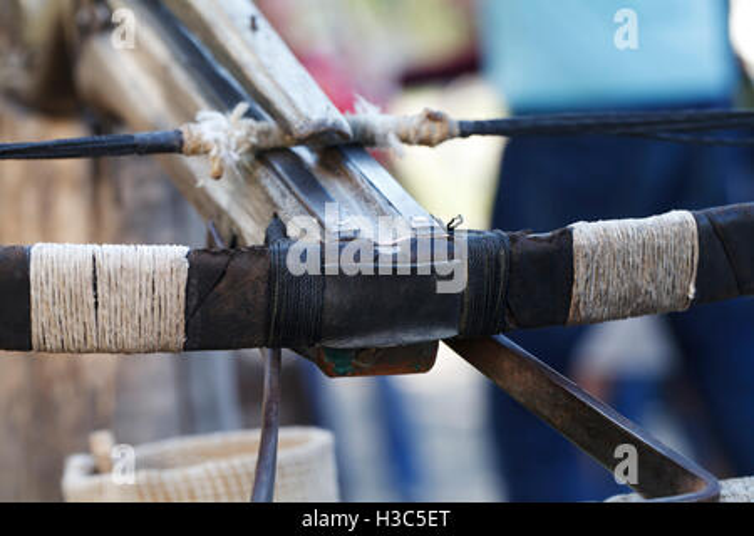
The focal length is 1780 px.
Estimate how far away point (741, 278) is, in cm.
84.5
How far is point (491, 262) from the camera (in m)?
0.813
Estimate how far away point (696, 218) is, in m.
0.837
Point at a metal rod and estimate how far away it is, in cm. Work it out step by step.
Pixel: (588, 419)
Endpoints: (454, 339), (716, 499)
Apparent size = sqrt((716 - 454)^2 + (499 - 339)^2) = 307 px
Physical size ≈ 14.8 cm
Depth = focal length * physical size / apparent size = 1780 * 14.8 / 307 = 85.8 cm
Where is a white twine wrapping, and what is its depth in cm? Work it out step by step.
Pixel: (108, 298)
Endpoints: (30, 298), (185, 298)
Apparent size = 185 - 30 = 155 px
Physical size ≈ 6.8 cm
Depth = focal length * physical size / apparent size = 1780 * 6.8 / 155 = 78.1 cm
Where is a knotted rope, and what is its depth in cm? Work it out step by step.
Pixel: (272, 136)
Endpoints: (185, 139), (456, 126)
Apparent size = sqrt((456 - 185)^2 + (139 - 126)^2) = 271 px
Physical size ≈ 14.1 cm
Depth = focal length * physical size / apparent size = 1780 * 14.1 / 271 = 92.6 cm
